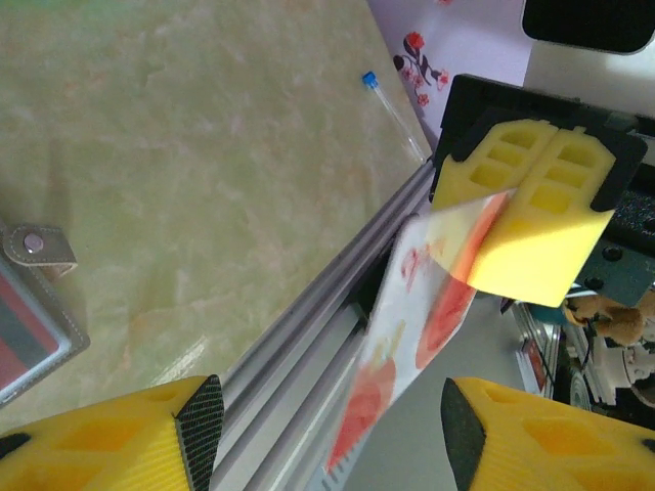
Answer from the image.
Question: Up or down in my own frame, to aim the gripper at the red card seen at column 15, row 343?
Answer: down

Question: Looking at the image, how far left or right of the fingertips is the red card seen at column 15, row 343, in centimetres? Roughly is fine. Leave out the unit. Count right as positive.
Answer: -16

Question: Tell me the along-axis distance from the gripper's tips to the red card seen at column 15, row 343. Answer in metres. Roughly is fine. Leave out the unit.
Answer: 0.08

